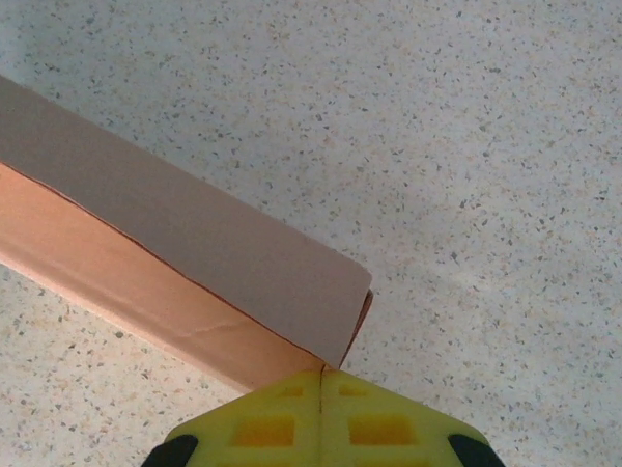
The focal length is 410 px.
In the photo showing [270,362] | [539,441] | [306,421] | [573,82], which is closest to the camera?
[306,421]

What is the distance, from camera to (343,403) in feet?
0.240

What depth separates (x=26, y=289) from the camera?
0.679ft

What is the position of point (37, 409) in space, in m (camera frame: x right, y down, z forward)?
(-0.131, 0.084, 0.192)

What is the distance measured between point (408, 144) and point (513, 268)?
0.304ft

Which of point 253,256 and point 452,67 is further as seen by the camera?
point 452,67

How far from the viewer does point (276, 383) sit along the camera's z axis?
0.270 feet

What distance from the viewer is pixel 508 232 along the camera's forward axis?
232 millimetres

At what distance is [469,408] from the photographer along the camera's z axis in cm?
20.4

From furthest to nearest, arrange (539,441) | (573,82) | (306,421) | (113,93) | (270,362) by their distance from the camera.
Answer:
1. (573,82)
2. (113,93)
3. (539,441)
4. (270,362)
5. (306,421)

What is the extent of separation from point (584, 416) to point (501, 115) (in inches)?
6.96

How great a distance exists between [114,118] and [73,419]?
0.530ft

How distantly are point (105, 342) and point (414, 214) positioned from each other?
0.177 m

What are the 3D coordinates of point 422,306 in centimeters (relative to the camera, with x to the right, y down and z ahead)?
(6.0, 3.9, 21.7)

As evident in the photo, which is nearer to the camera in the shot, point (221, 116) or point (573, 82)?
point (221, 116)

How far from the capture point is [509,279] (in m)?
0.224

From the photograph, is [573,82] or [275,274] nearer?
[275,274]

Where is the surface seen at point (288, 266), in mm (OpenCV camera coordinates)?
(-6, 9, 108)

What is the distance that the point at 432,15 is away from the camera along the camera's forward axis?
27.0cm

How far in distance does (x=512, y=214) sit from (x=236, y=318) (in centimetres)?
19.6

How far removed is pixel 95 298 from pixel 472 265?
189 mm

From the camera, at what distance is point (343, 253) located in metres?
0.222

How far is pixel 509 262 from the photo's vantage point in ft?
0.745
